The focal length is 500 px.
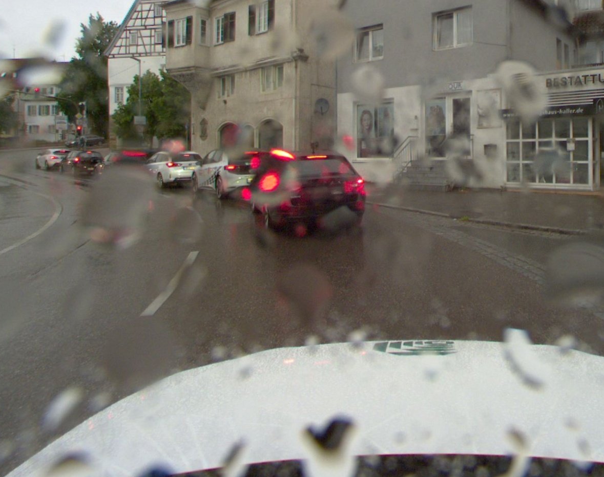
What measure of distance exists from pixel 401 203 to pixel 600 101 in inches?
247

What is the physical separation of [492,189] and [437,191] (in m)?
1.90

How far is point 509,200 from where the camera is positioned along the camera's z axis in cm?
1215

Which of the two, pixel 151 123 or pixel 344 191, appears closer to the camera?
pixel 344 191

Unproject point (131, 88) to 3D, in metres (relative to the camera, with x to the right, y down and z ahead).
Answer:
(-14.43, -13.12, 46.10)

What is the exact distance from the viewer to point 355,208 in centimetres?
881

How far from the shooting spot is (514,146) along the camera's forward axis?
1507cm

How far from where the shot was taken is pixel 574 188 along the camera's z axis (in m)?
13.1

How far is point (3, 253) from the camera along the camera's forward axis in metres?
9.28

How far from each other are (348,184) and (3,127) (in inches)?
3379

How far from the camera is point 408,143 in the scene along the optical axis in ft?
57.6

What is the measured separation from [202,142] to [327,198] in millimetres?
21606

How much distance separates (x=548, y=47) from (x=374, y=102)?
7417 mm

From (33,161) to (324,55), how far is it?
86.1 ft

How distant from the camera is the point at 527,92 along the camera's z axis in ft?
46.4

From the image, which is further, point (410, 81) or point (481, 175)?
point (410, 81)

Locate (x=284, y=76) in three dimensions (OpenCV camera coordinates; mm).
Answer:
(-736, -7396, 22795)

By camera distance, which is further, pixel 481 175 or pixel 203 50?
pixel 203 50

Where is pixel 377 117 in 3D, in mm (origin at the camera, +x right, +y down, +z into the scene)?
(3049, -4669, 19037)

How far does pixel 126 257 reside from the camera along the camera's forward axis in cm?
818

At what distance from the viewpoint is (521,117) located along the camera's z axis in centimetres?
1400

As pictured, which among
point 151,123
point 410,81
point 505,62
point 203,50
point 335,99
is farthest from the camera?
point 151,123

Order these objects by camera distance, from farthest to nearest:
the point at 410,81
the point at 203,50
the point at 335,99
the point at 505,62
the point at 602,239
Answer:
the point at 203,50 > the point at 335,99 > the point at 410,81 > the point at 505,62 > the point at 602,239
